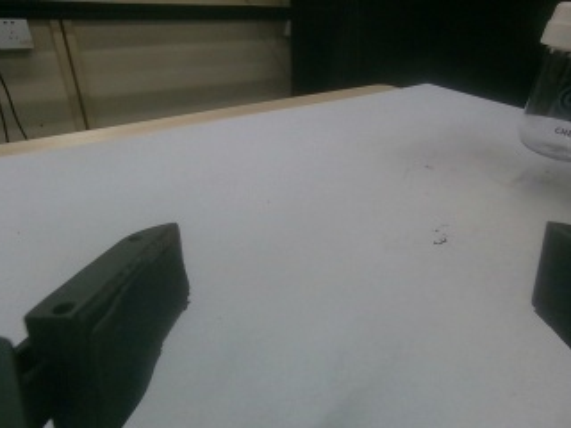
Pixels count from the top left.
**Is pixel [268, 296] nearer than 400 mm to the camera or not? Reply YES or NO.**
YES

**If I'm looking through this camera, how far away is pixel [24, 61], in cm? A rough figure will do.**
123 cm

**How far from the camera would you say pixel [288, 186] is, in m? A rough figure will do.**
0.33 m

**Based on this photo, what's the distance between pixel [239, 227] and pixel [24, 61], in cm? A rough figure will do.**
130 cm

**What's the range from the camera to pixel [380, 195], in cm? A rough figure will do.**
32 cm

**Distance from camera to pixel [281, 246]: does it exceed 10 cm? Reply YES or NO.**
YES

